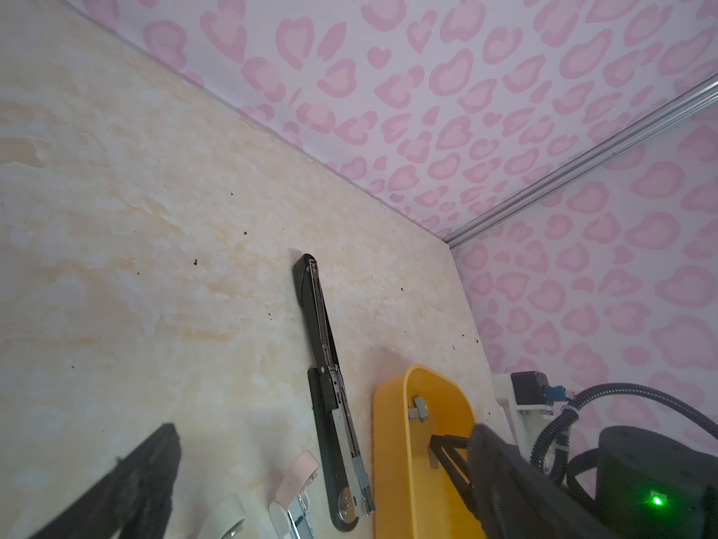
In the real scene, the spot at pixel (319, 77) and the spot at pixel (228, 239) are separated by 30.6 centimetres, point to point.
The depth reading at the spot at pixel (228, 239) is 35.1 centimetres.
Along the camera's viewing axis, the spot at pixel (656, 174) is 68.2 centimetres out.
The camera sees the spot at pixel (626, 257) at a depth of 68.4 centimetres.
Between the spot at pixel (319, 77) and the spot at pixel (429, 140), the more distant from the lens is the spot at pixel (429, 140).
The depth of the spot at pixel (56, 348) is 19.6 centimetres.
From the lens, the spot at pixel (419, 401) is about 47.3 centimetres away.
